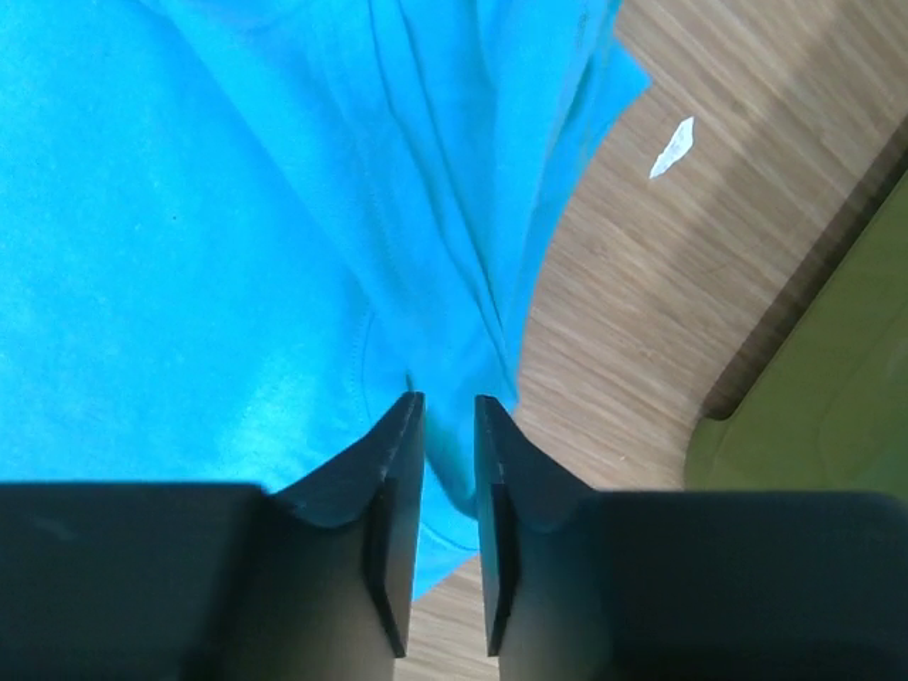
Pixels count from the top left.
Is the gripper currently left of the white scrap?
Yes.
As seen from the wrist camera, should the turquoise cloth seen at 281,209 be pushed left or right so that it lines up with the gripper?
right
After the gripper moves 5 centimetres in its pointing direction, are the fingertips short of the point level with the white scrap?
Yes.
